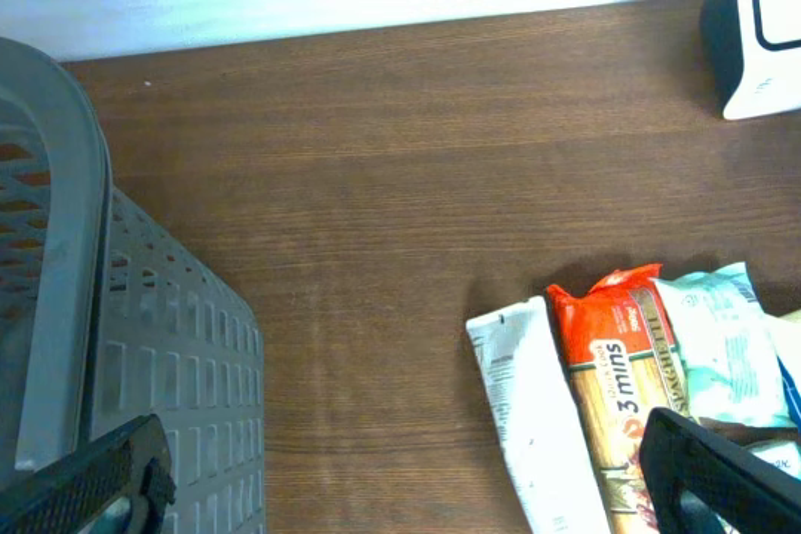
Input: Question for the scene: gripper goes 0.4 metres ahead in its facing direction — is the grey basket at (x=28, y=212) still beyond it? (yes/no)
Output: no
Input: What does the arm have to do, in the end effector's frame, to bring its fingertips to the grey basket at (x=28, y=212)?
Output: left by 22.9 centimetres / down by 2.4 centimetres / forward by 20.2 centimetres
